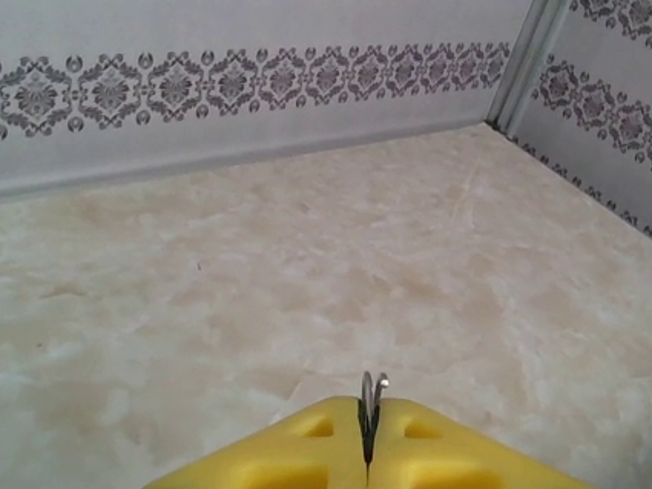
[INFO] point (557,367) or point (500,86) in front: Point (557,367)
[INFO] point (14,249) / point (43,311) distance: 69 mm
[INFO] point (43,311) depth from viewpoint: 420 mm
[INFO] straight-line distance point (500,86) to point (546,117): 81 mm
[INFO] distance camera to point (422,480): 73 mm
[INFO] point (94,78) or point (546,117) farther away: Point (546,117)
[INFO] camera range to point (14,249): 458 mm
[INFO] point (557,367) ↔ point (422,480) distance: 448 mm
